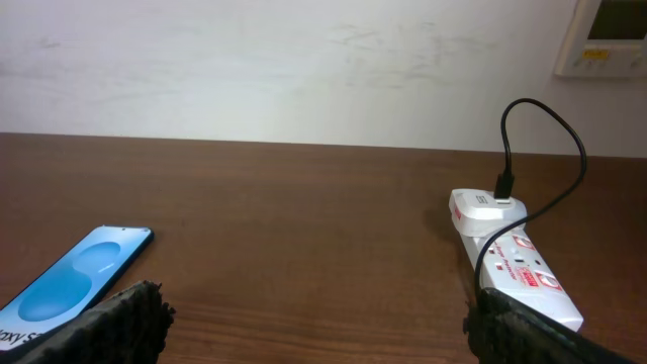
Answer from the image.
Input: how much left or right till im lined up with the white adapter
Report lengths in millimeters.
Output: Right by 180 millimeters.
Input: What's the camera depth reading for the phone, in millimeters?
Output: 315 millimeters.
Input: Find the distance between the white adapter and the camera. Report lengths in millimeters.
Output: 301 millimeters.
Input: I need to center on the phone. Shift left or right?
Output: Left.
